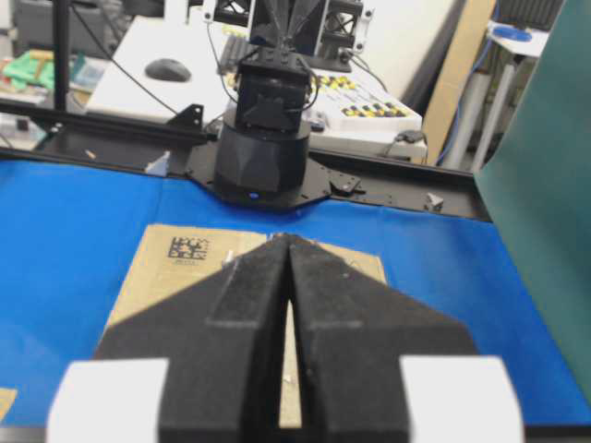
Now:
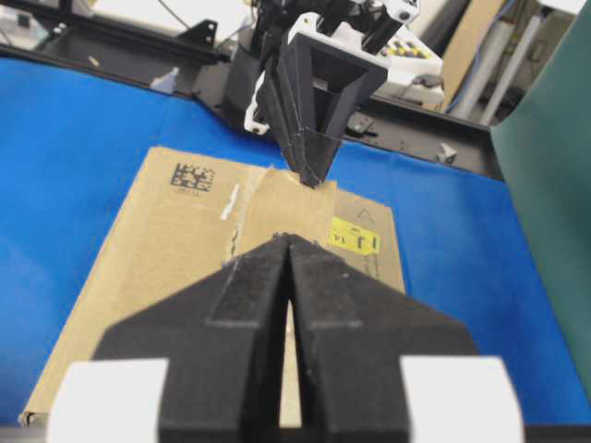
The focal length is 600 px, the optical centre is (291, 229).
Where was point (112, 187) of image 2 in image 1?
[115, 268]
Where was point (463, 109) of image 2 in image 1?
[453, 160]
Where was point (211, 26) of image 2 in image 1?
[197, 109]
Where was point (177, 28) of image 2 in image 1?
[167, 115]
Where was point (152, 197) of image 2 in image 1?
[152, 270]
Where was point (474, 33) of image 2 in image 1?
[452, 88]
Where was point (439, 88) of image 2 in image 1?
[421, 142]
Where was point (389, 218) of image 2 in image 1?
[378, 266]
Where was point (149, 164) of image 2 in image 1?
[147, 240]
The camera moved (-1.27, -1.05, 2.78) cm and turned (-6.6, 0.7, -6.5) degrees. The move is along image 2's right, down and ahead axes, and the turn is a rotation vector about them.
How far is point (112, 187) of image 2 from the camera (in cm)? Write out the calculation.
Same point in image 1: (115, 268)
Lens distortion: small
Corrected for the turn = (115, 268) rotated by (6.6, -0.7, 6.5) degrees = (107, 178)
Disparity in y = 178 - 187 = -9 px, too small to triangulate
Estimated depth ≈ 59.2 cm
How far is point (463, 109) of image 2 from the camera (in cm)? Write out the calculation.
Same point in image 1: (453, 160)
Lens distortion: small
Corrected for the turn = (453, 160) rotated by (6.6, -0.7, 6.5) degrees = (459, 108)
Disparity in x = 459 - 463 = -4 px, too small to triangulate
Estimated depth ≈ 286.2 cm
